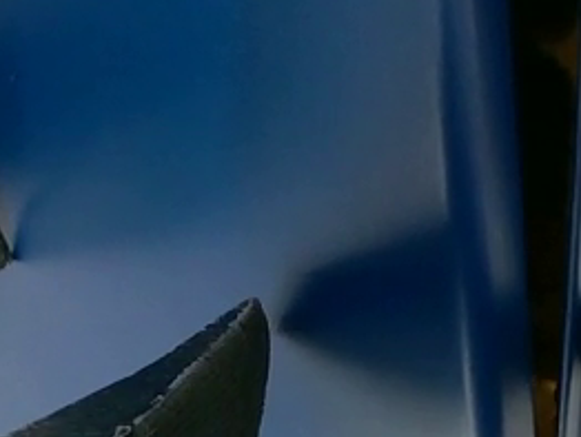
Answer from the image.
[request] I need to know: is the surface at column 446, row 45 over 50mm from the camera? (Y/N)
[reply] Y
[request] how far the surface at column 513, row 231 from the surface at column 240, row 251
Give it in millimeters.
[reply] Around 55mm, point to point.
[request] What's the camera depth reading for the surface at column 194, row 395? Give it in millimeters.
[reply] Roughly 113mm from the viewpoint.
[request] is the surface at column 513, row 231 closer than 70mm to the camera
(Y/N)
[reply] N
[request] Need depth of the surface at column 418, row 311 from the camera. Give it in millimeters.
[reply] Somewhere near 136mm.
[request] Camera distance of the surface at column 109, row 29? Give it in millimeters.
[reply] Estimated at 172mm.
